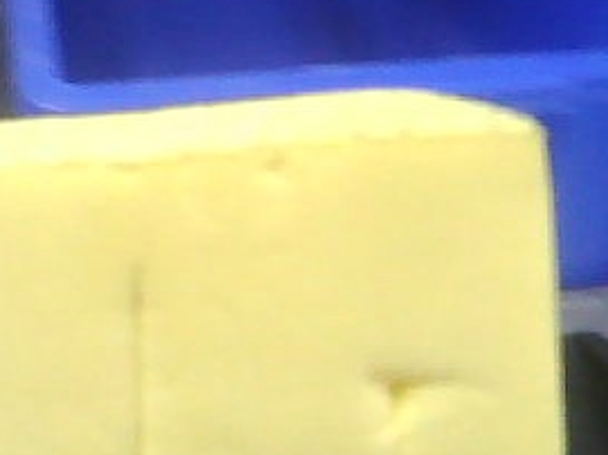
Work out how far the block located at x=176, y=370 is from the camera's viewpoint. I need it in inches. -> 3.3 inches
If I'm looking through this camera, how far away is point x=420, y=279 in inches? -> 3.5 inches
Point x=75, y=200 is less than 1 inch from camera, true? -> no
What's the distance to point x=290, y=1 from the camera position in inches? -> 33.4 inches
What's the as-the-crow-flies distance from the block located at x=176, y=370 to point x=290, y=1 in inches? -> 30.9 inches
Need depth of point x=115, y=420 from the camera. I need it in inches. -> 3.3 inches
